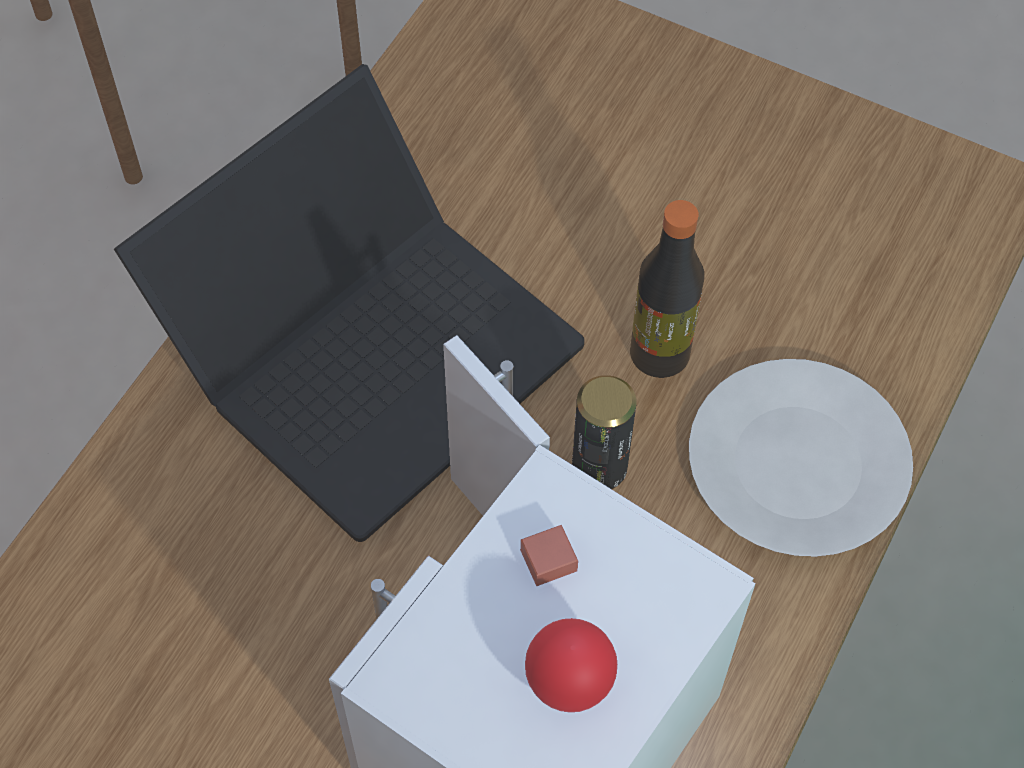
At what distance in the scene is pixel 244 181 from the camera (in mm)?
1586

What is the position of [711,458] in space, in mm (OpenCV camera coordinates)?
(189, 71, 1601)

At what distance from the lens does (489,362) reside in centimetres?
165.4

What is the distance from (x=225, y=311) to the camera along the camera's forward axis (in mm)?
1609

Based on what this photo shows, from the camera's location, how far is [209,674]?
1502 millimetres

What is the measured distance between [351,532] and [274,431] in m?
0.132

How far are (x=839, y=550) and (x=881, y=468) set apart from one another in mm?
103

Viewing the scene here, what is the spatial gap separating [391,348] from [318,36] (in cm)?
121.7

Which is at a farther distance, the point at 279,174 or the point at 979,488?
the point at 979,488

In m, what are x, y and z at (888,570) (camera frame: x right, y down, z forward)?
(0.506, 0.250, 2.264)

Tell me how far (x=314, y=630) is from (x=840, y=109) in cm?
80.9

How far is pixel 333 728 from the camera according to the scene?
58.17 inches

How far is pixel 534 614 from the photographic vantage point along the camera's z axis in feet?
4.160

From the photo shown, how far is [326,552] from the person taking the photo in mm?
1563

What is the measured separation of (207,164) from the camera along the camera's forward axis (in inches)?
102.58

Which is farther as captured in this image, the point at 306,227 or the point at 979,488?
the point at 979,488

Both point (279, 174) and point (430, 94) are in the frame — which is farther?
point (430, 94)
